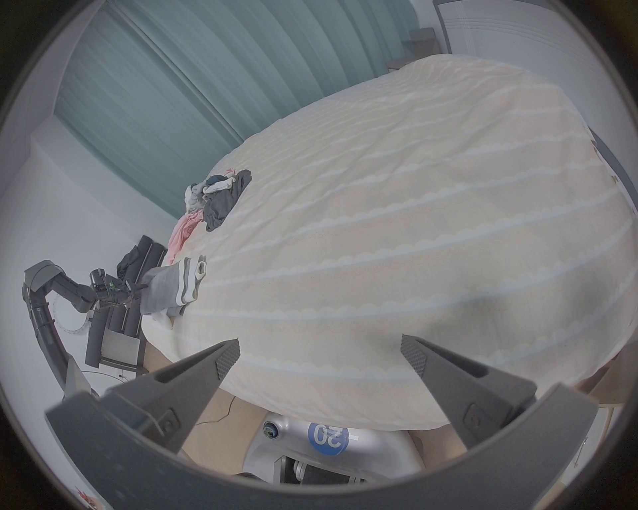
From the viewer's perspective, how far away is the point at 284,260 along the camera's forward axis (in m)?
0.316

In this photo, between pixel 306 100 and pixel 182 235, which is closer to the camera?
pixel 182 235

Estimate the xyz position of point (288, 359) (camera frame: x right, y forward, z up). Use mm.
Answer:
(-44, 225, -152)

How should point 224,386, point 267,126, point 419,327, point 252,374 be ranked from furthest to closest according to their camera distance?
point 267,126 > point 224,386 > point 252,374 > point 419,327

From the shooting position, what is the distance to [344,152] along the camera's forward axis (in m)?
0.400

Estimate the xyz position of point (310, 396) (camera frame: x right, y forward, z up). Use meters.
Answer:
(-0.010, 0.193, -0.193)

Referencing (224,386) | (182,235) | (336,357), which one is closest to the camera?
(336,357)

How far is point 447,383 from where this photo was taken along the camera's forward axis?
5.1 cm

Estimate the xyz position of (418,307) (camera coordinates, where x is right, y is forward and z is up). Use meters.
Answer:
(0.119, 0.182, -0.061)

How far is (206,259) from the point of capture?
48.6 cm

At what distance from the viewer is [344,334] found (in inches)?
8.21

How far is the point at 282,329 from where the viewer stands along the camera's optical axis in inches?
9.89

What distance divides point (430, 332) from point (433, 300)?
38 mm

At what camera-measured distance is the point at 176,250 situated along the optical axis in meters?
0.688

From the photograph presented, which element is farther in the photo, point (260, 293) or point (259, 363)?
point (260, 293)

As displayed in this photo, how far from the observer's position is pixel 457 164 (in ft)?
0.731

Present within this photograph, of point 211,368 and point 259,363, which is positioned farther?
point 259,363

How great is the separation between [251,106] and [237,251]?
4.697 feet

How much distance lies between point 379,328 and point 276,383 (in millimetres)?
175

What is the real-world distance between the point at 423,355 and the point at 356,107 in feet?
2.642

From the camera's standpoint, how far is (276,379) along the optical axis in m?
0.221

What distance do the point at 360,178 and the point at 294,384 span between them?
0.375 meters

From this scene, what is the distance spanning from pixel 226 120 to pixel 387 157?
1590mm
